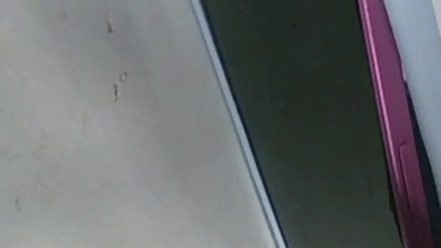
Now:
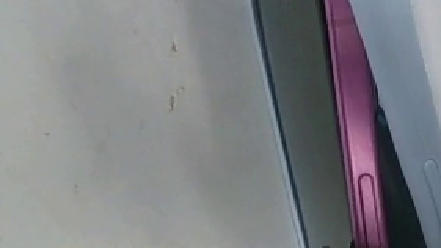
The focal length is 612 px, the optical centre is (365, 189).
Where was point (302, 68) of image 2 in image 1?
[292, 40]
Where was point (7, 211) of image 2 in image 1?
out of view
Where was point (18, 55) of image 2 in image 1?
out of view
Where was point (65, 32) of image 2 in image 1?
out of view
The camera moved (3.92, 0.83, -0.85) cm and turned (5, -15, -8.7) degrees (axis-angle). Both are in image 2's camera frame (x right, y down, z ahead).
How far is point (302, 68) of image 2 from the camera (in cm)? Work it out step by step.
Match in image 1: (292, 40)
Lens distortion: small
Corrected for the turn = (292, 40) rotated by (-5, 15, 8.7) degrees = (472, 98)
Disparity in x = 472 - 302 = 170 px
Pixels from centre = 472 - 365 = 107 px
Depth = (focal length * move right - pixels from centre * move ahead) / disparity = (612 * 3.92 - 107 * (-0.85)) / 170 = (2399.04 - (-90.95)) / 170 = 2489.99 / 170 = 14.6 cm
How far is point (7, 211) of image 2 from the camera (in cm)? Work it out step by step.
Match in image 1: out of view, so can't triangulate
Depth by eye: about 17.6 cm
